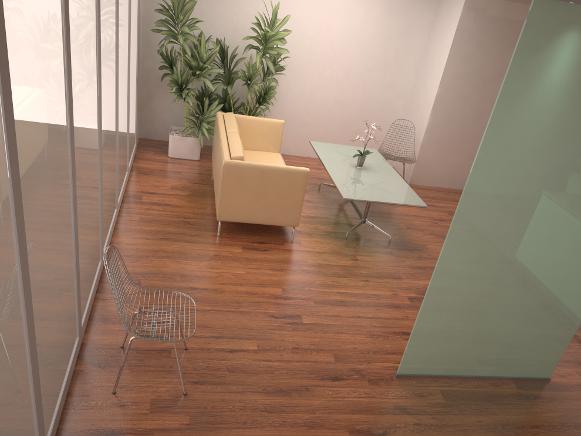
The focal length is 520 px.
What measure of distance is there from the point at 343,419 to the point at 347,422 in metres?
0.03

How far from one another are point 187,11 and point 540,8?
4673mm

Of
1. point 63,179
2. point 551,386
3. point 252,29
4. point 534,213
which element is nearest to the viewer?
point 63,179

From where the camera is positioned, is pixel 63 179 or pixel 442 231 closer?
pixel 63 179

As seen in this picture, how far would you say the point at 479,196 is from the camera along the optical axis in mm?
3198

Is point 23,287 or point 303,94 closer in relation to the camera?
point 23,287

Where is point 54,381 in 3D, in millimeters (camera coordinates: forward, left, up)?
(2746, 1292, -894)

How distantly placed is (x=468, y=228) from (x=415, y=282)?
194 centimetres

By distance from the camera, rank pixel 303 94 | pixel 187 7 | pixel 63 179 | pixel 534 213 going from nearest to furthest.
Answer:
pixel 63 179 < pixel 534 213 < pixel 187 7 < pixel 303 94

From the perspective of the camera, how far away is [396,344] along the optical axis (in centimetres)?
415

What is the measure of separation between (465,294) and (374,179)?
8.80 feet

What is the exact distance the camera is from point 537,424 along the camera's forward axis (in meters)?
3.57

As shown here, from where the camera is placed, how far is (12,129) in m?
1.86

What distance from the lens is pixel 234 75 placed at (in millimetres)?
6869

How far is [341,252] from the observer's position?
5.46 metres

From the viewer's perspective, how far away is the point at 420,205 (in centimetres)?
551

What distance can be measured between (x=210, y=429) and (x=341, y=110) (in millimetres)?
5834

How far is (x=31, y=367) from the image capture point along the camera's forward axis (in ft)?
7.32

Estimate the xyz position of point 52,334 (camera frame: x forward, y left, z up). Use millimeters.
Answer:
(2641, 1243, -608)

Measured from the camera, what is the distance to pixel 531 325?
12.3 ft

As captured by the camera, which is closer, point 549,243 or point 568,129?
point 568,129

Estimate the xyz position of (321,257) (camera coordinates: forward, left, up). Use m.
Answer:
(5.29, -0.32, -0.40)

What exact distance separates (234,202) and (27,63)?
3.24 m
